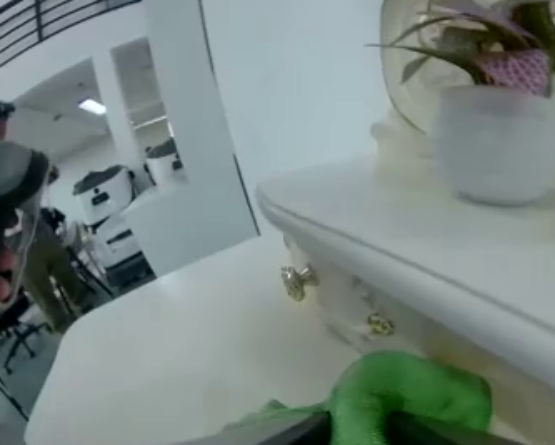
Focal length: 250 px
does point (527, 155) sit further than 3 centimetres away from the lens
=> Yes.
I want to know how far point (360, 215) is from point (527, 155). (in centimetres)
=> 6.7 centimetres.
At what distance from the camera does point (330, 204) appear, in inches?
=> 4.9 inches.
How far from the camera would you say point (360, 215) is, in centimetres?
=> 10.1 centimetres.
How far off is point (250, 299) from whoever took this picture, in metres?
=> 0.233 metres.
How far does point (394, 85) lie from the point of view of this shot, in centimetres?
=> 19.1 centimetres.
